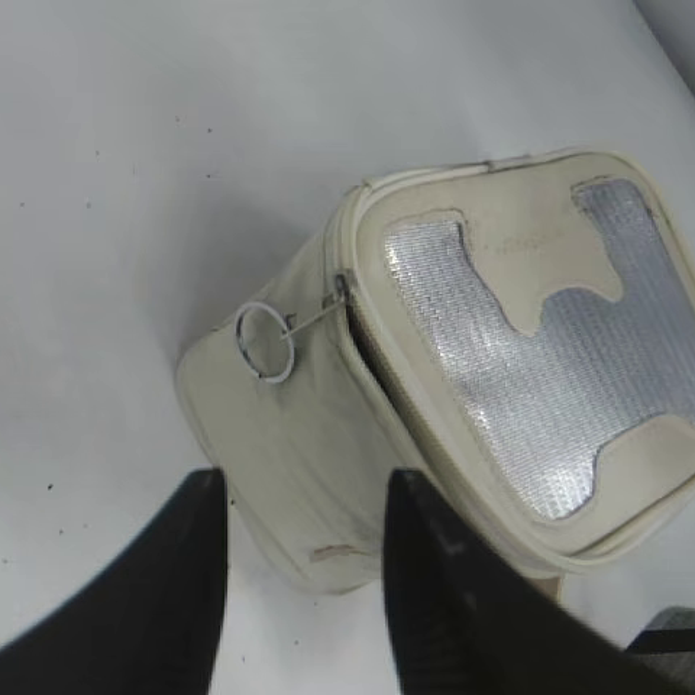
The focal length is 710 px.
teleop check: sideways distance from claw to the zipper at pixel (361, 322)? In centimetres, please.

1.8 centimetres to the right

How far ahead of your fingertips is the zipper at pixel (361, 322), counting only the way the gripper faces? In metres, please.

roughly 0.107 metres

